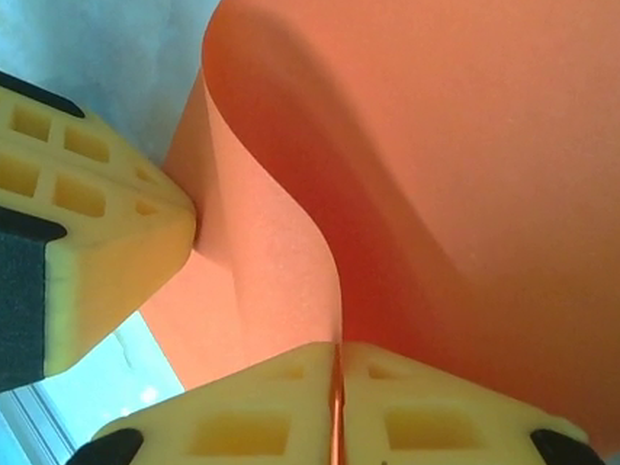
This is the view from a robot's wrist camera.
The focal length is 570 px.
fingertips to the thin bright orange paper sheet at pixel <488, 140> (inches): 1.8
